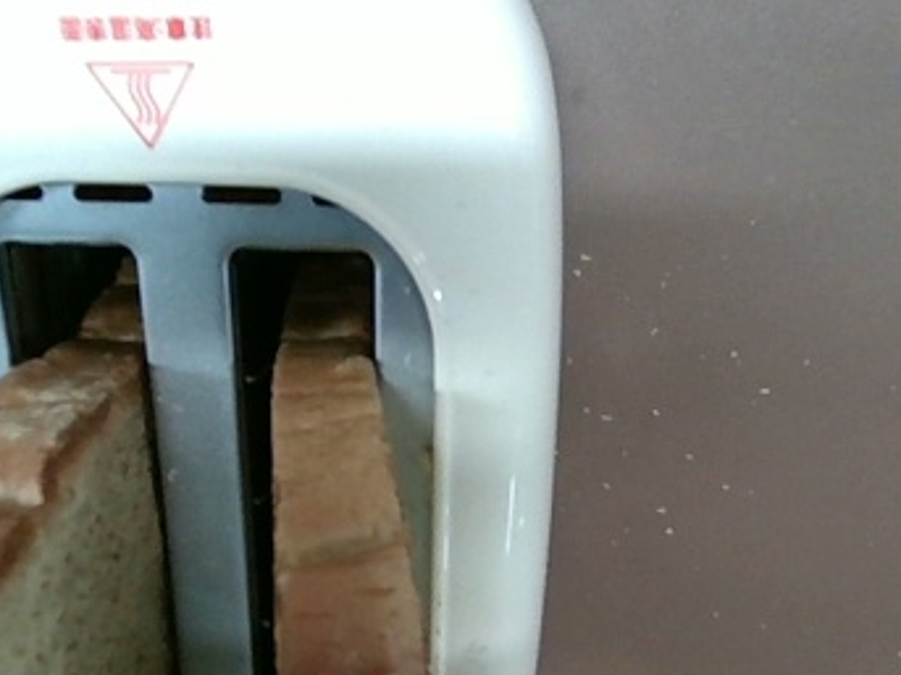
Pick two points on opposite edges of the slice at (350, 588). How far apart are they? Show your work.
True size ≈ 1.7 cm
Edge pixels: (277, 593), (414, 585)
Size in pixels = √((414 − 277)² + (593 − 585)²) = 137 px
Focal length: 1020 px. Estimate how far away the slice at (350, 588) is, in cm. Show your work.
Distance from the camera = focal length × true size / size in pixels = 1020 × 1.7 / 137 = 12.7 cm
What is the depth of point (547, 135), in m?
0.168
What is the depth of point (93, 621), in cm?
16.7
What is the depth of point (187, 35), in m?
0.155
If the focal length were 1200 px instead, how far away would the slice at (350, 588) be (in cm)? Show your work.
Distance from the camera = focal length × true size / size in pixels = 1200 × 1.7 / 137 = 14.9 cm
